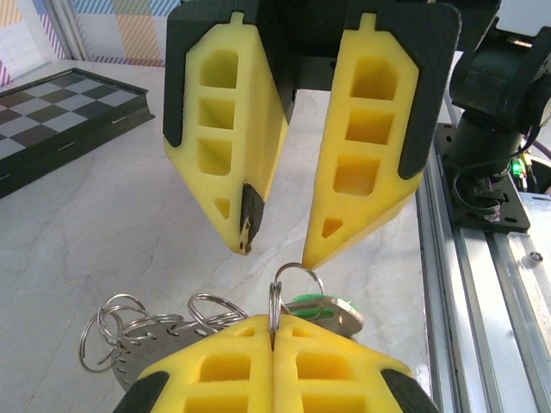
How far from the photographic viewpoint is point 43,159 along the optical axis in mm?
392

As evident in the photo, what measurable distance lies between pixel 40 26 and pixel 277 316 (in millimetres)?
866

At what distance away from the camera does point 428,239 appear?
12.67 inches

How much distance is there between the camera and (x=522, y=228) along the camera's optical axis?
315 millimetres

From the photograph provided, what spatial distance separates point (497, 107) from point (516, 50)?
4.6 centimetres

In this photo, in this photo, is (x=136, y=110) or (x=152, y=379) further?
(x=136, y=110)

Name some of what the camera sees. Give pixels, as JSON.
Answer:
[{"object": "small silver split ring", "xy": [274, 299]}, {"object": "green-tagged silver key", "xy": [331, 311]}]

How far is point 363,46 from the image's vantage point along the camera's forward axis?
8.0 cm

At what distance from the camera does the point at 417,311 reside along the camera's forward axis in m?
0.262

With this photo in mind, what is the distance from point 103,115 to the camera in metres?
0.436

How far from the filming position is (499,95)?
0.294m

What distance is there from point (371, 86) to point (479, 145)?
0.319 meters

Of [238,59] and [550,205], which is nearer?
[238,59]

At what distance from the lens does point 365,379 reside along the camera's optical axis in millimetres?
61

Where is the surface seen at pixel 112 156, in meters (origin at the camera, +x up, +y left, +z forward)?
(0.066, 0.203, 0.432)

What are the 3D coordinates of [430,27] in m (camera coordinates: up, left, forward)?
(0.041, -0.037, 0.077)

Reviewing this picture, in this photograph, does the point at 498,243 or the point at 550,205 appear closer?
the point at 498,243

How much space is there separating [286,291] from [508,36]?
28.7 cm
